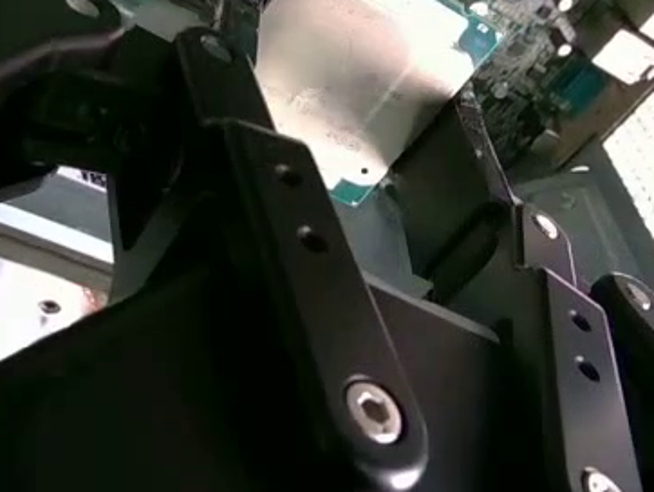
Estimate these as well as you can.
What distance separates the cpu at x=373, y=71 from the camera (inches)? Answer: 5.8 inches.
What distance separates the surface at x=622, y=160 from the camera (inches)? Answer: 11.8 inches.
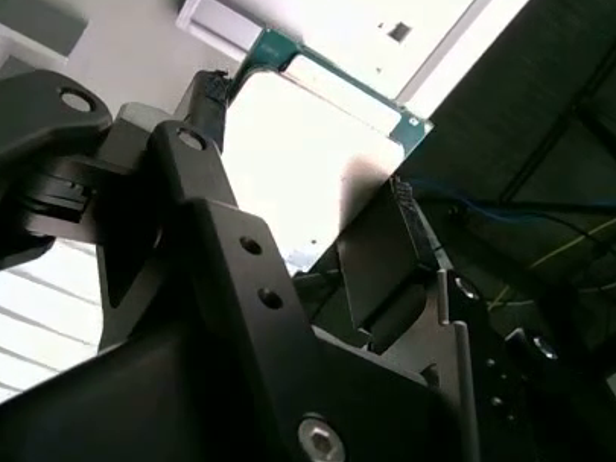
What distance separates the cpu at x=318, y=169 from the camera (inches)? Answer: 6.0 inches.
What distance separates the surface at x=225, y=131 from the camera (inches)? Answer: 5.6 inches.
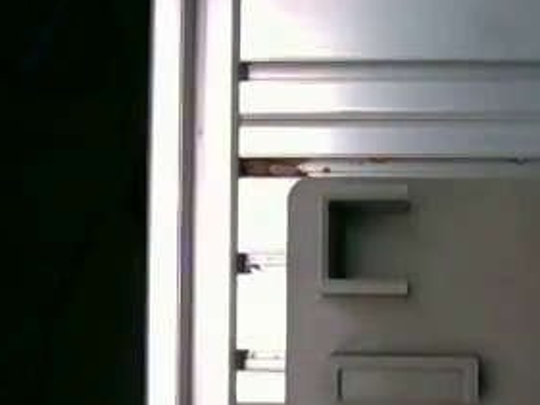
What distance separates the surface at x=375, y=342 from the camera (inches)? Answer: 11.7 inches.
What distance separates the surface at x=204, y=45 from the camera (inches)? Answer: 13.2 inches.
